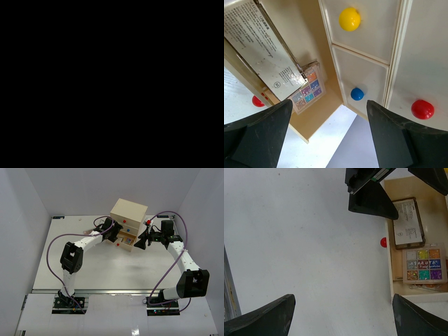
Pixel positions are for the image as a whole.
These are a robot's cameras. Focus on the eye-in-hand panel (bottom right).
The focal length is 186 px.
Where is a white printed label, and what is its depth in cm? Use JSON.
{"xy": [409, 223], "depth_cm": 34.7}
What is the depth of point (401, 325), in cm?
12.8
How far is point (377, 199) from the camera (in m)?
0.276
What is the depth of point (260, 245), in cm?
44.9
